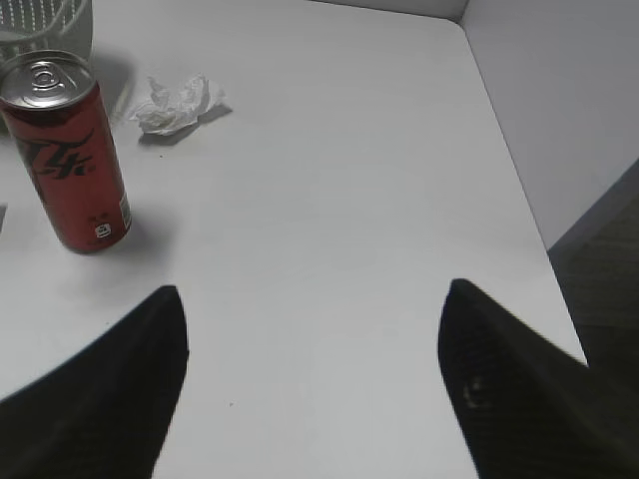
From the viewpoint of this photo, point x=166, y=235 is 39.0cm away.
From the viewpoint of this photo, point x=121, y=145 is 43.9cm away.
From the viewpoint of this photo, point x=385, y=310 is 37.4cm away.
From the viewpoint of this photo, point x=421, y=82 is 54.9cm away.
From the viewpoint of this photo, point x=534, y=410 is 7.9cm away.
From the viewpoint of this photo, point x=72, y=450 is 6.3cm away.
